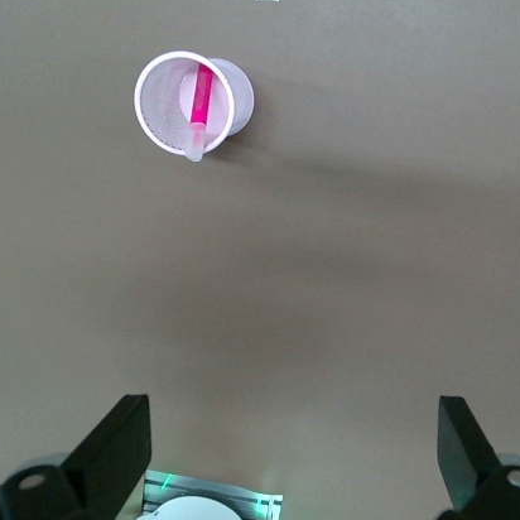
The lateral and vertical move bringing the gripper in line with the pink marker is 10.8 cm left and 12.9 cm up.
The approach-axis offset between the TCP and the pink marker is 29.5 cm.
